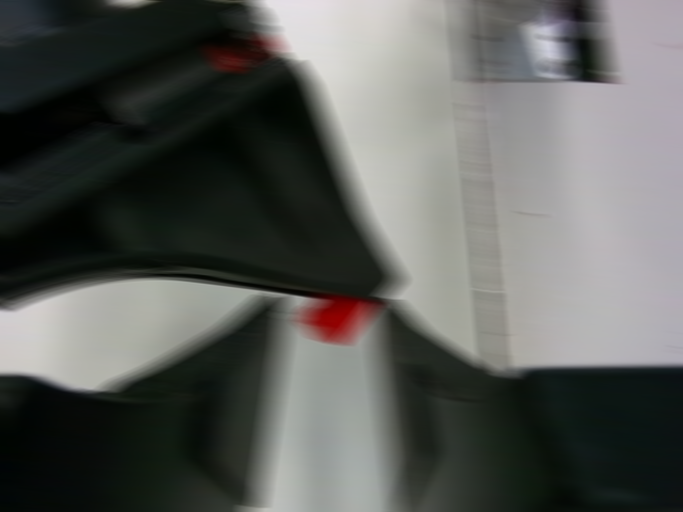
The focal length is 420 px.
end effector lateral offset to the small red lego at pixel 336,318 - Right 4 mm.
